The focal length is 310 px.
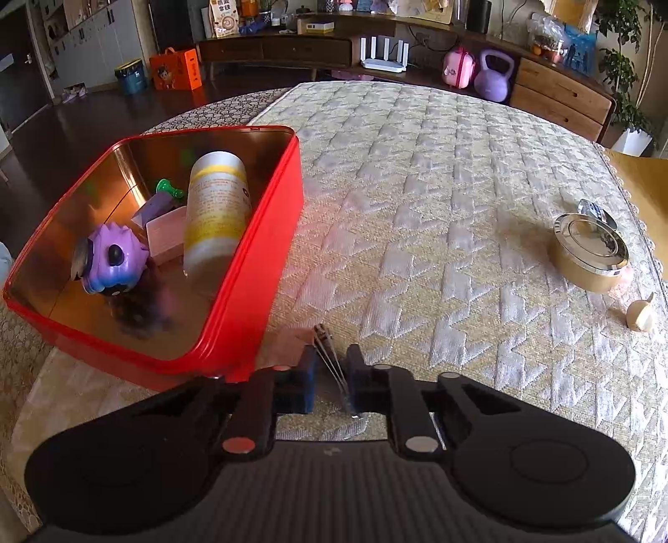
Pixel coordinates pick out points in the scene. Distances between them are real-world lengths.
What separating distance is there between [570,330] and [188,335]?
0.262 m

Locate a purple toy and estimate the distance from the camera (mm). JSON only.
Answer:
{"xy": [111, 261], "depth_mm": 152}

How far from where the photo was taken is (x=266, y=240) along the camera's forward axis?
165 millimetres

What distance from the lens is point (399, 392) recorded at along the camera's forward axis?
8.7cm

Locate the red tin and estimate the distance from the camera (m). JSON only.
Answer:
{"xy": [267, 267], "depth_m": 0.175}

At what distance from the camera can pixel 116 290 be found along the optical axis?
0.547 feet

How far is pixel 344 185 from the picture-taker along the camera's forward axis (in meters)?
0.262

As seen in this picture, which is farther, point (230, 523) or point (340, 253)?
point (340, 253)

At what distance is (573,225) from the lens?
20.1 cm

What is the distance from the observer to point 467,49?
45.29 inches

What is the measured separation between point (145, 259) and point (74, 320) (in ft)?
0.280

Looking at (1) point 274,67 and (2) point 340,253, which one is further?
(1) point 274,67

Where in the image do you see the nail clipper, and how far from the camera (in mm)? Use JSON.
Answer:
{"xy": [330, 359], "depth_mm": 165}

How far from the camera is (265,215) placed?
6.23 inches

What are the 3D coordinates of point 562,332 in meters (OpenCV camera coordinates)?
(0.164, 0.038, 0.174)

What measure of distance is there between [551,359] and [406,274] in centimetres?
11.8

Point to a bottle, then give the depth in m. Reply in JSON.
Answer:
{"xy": [215, 213], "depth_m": 0.165}

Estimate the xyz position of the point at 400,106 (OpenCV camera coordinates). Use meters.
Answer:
(0.093, -0.230, 0.367)

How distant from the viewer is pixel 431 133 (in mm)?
324

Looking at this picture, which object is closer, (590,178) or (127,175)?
(127,175)

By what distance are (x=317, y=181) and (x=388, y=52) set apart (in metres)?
1.646
